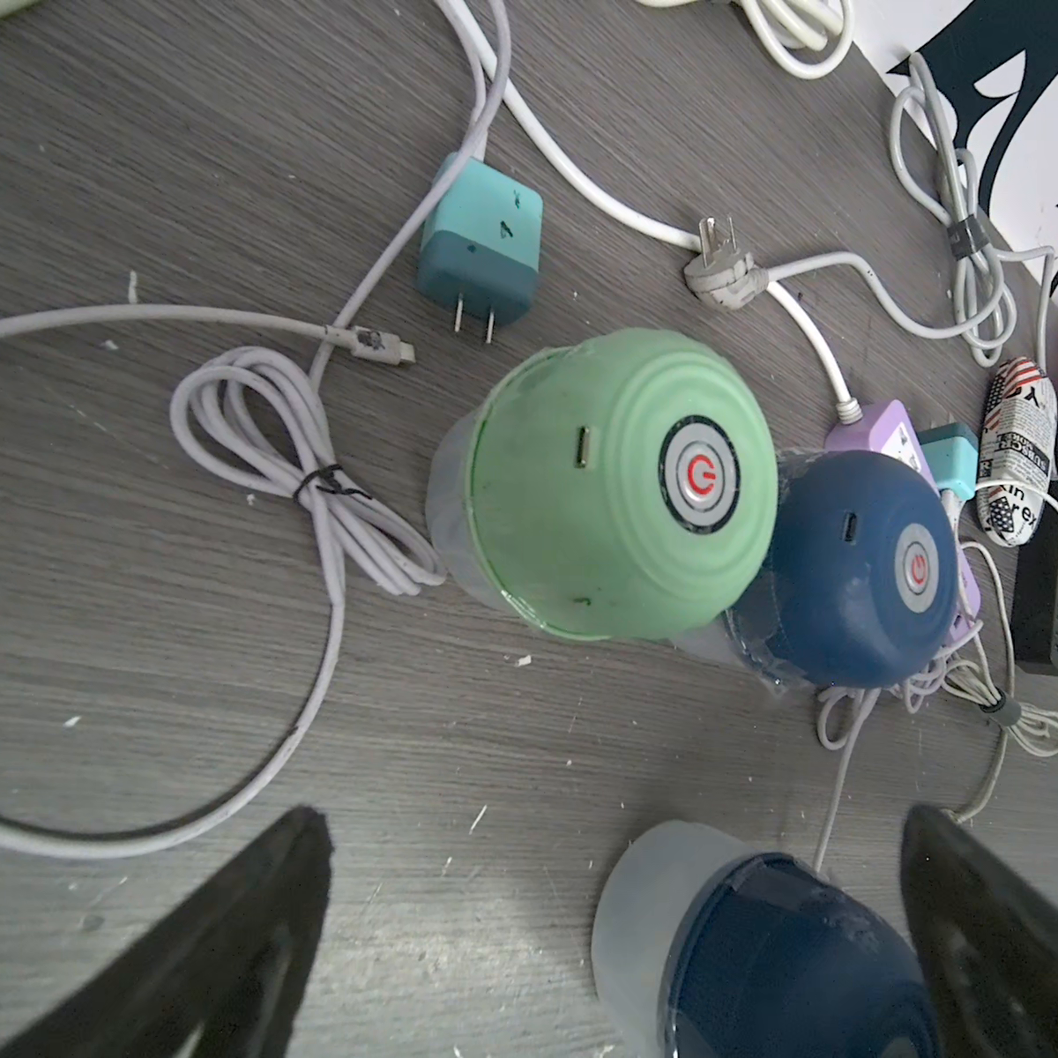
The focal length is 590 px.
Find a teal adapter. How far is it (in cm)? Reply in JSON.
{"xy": [481, 236], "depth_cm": 21.7}
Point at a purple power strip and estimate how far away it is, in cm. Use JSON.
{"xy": [881, 424], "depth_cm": 35.4}
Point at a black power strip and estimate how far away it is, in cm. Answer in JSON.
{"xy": [1052, 560], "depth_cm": 50.3}
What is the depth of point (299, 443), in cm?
18.9
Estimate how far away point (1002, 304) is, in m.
0.525
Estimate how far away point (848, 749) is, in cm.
35.6
